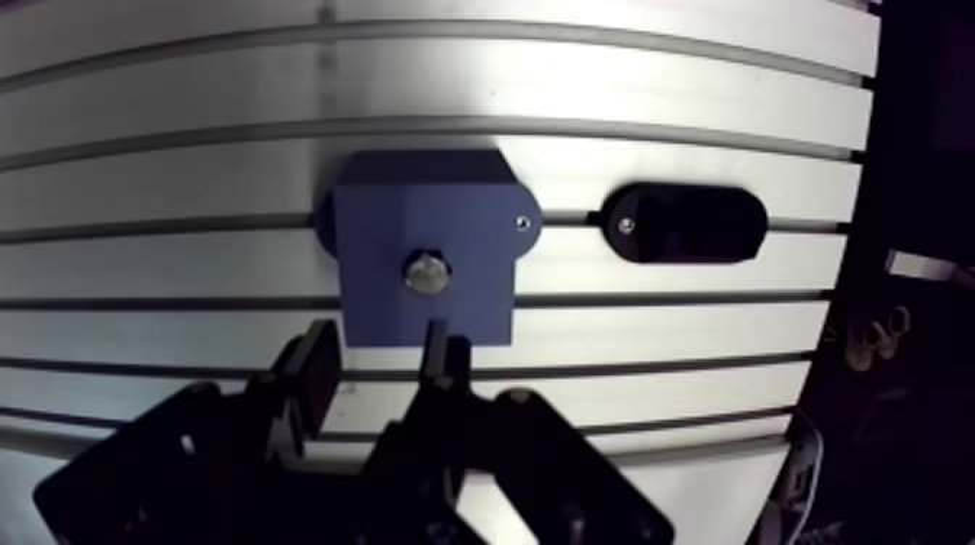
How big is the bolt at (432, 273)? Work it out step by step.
True span ≈ 1.9 cm
Edges: (404, 273), (450, 273)
Span in the image = 450 - 404 = 46 px
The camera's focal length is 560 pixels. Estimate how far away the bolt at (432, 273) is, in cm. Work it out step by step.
Depth = focal length × true span / span in the image = 560 × 1.9 / 46 = 23.1 cm
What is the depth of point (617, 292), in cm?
32.0
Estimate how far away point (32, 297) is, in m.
0.289
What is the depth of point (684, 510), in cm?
39.9
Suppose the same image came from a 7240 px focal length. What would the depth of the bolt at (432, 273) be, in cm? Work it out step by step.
Depth = focal length × true span / span in the image = 7240 × 1.9 / 46 = 299.0 cm
